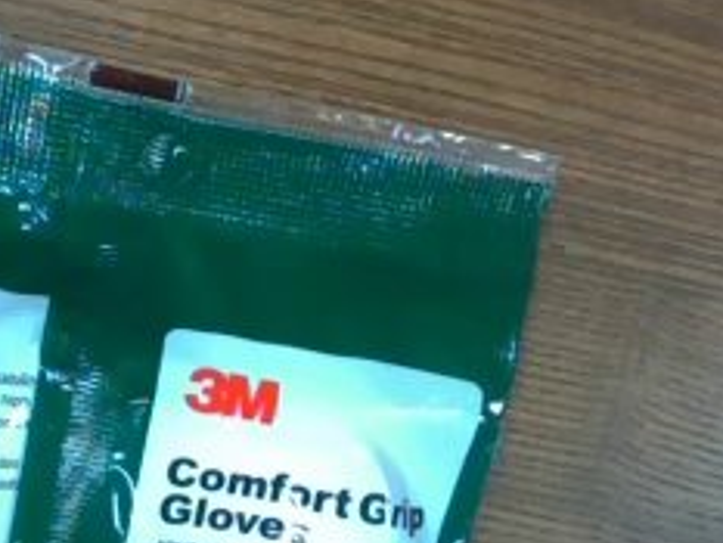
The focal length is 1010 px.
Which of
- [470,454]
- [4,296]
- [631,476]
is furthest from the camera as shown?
[631,476]

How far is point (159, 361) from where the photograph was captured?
0.169 metres

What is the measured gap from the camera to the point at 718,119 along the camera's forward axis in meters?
0.215

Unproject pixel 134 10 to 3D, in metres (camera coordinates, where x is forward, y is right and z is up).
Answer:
(0.185, -0.042, 0.048)

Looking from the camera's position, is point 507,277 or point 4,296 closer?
point 4,296

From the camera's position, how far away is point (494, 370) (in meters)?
0.189

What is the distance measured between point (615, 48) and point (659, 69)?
0.40 inches

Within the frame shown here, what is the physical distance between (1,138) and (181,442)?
6.0 centimetres

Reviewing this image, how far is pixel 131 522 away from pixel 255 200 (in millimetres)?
60

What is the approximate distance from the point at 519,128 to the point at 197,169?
0.067 m

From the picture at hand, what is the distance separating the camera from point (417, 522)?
0.182 metres

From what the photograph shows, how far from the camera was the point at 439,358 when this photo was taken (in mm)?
184

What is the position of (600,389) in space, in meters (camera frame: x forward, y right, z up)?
(0.207, 0.047, -0.024)

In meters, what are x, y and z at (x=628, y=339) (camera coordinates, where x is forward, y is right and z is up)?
(0.209, 0.053, -0.014)

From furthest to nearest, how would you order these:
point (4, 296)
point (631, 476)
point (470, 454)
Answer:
point (631, 476)
point (470, 454)
point (4, 296)

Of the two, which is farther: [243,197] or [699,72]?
[699,72]

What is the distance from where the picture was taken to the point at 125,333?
0.168m

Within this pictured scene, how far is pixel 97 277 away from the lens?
16.8cm

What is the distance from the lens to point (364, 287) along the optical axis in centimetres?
18.1

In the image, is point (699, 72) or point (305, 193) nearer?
point (305, 193)

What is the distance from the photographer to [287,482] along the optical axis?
175 millimetres

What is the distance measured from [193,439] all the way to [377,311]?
1.55 inches

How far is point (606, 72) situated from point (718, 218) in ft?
0.124
